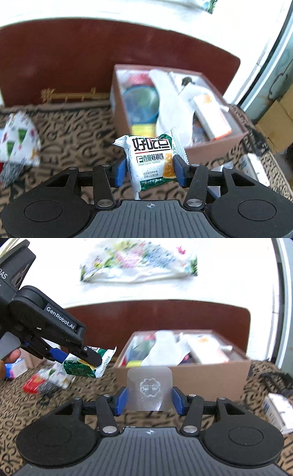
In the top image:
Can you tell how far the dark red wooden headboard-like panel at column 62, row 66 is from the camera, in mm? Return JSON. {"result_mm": 334}
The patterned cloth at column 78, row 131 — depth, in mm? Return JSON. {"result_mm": 342}
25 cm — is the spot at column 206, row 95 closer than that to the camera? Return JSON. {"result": false}
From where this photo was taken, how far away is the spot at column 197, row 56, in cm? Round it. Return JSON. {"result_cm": 43}
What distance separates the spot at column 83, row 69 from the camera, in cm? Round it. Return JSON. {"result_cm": 36}
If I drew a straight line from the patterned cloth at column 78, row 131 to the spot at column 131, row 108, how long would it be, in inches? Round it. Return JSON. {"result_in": 6}
